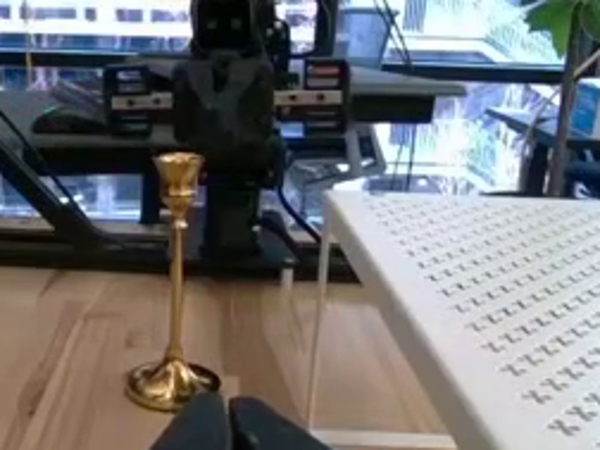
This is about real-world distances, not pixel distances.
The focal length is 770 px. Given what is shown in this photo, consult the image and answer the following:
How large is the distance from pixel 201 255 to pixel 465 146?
112.48 inches

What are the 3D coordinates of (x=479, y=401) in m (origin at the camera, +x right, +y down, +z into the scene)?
(0.045, 0.046, 0.207)

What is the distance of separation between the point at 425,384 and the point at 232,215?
1.746 feet

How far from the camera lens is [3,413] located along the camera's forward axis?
0.47 meters

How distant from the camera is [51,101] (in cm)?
138.2

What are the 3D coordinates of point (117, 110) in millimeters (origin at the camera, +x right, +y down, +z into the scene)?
(-143, -89, 598)

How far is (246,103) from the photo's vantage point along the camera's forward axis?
1.862 ft

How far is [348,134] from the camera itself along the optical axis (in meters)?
0.61

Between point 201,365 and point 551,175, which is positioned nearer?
point 201,365

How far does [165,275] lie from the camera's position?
0.76 meters

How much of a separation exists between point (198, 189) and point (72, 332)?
0.24 m

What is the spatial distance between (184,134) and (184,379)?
0.18 m

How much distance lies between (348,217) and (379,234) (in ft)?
0.10

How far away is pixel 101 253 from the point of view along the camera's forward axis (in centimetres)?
75.2

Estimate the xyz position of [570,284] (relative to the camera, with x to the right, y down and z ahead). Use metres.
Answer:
(0.100, 0.023, 0.312)

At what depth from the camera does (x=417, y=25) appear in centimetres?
339.0

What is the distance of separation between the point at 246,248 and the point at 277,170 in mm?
86

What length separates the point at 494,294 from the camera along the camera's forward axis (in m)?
0.29

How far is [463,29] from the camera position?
11.164ft
